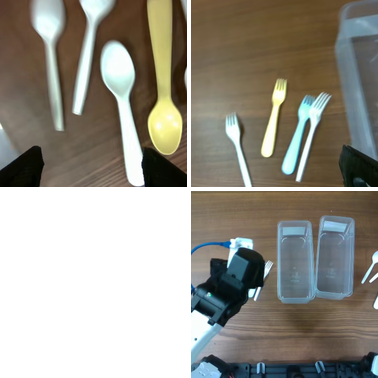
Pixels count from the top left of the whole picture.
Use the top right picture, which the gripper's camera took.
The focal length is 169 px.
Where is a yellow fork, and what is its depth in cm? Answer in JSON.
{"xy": [274, 119], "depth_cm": 34.1}
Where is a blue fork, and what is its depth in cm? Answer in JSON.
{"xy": [296, 135], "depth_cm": 32.7}
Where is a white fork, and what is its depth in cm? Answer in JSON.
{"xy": [236, 148], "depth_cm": 34.0}
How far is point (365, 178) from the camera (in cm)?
7.3
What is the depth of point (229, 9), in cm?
47.5
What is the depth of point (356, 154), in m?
0.08
